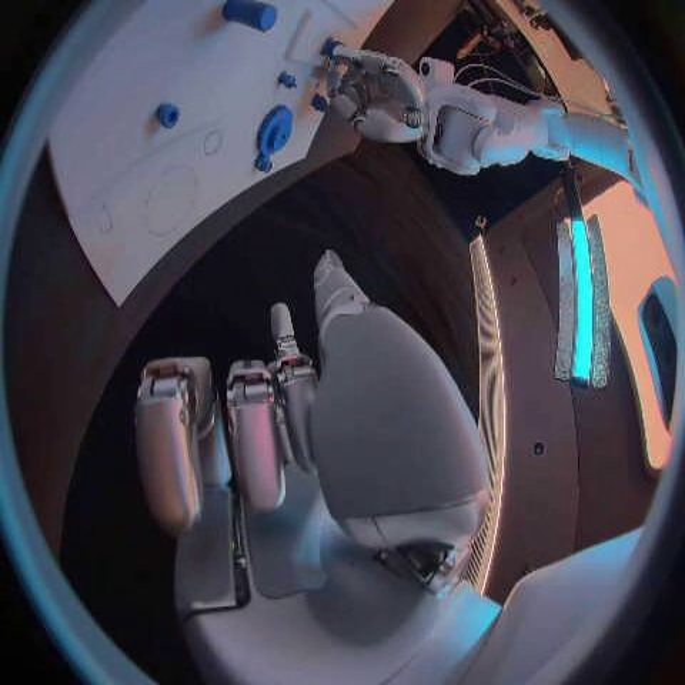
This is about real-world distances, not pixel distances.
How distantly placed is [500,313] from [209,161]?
2.095 metres

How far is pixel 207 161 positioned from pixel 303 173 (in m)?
0.337

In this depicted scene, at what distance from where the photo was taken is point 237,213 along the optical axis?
280 millimetres

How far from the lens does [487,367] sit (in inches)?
51.89

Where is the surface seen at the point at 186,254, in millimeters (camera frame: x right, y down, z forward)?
(-213, -99, 210)

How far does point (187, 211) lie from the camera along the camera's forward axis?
0.516 ft

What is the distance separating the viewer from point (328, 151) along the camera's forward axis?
44.1 centimetres

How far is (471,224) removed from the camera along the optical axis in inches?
80.29

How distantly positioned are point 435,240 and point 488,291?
789mm

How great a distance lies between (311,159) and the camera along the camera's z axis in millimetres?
392

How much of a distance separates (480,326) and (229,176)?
201.1 cm

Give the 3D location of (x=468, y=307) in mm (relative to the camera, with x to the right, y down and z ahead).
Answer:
(1205, -254, 1501)

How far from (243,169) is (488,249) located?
267.5 cm

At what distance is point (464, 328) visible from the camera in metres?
1.346

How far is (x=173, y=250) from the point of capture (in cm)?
18.2

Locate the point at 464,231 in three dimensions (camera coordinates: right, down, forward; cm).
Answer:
(174.6, -121.2, 212.0)

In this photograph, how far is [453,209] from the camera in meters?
2.008
